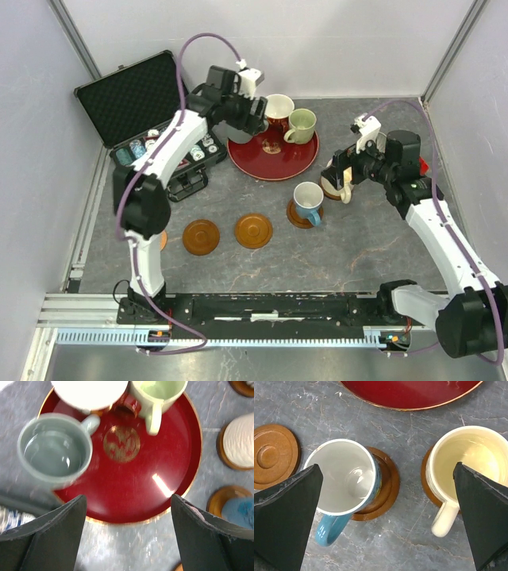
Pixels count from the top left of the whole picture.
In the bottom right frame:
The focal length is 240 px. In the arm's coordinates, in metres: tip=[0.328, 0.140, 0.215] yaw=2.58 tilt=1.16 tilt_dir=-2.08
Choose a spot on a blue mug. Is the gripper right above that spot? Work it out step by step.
Blue mug: at (342, 475)
Going straight down, the gripper lands at: (405, 491)
Gap right in the image ≈ -0.081 m
Gap up in the image ≈ 0.019 m
Image right, in the arm's axes = (cos(yaw), sin(yaw)) = (cos(2.58), sin(2.58)) = (-0.846, 0.533)
Image up, in the arm's axes = (-sin(yaw), cos(yaw)) = (-0.533, -0.846)
Move = gap right × image right + gap up × image up = -0.081 × (-0.846, 0.533) + 0.019 × (-0.533, -0.846) = (0.058, -0.059) m
Goal = tip + move = (0.328, 0.140) + (0.058, -0.059) = (0.386, 0.081) m
Distance to move = √(0.058² + (-0.059)²) = 0.083 m
Lined up (within 0.02 m)? 0.083 ≥ 0.02, so no
